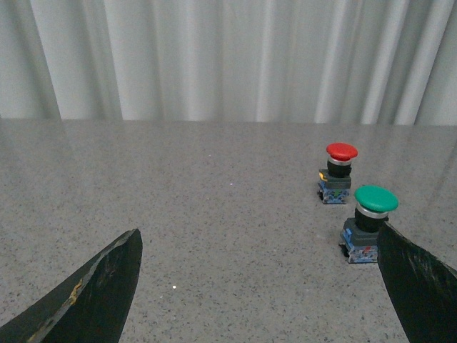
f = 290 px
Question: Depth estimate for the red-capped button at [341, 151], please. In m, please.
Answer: ~0.358m

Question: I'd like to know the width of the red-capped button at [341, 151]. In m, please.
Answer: ~0.036m

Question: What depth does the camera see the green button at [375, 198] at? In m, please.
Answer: ~0.272m

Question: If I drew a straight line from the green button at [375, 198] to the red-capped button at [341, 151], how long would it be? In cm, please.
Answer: ~10.0cm

